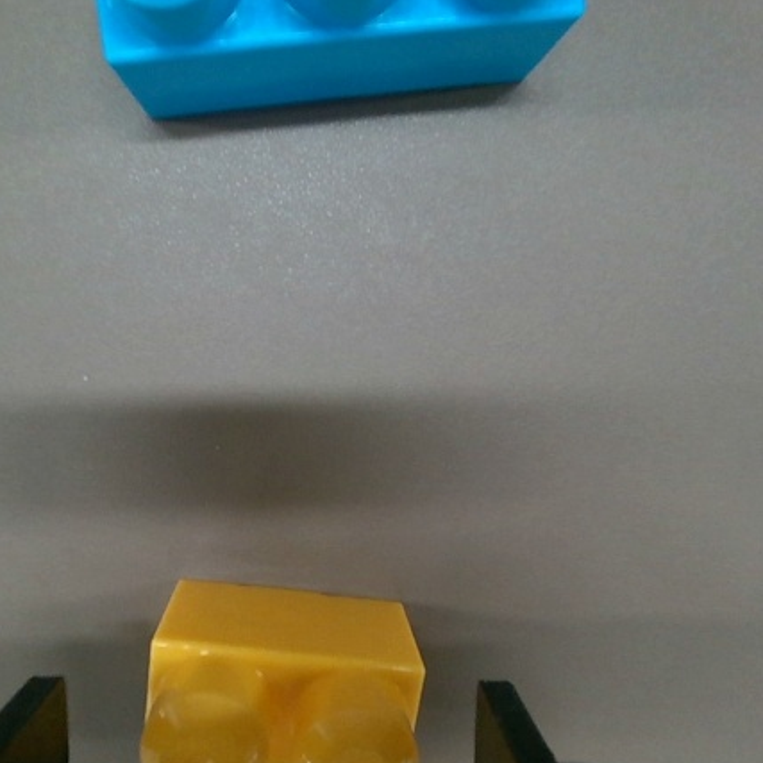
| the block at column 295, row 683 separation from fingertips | 12 mm |
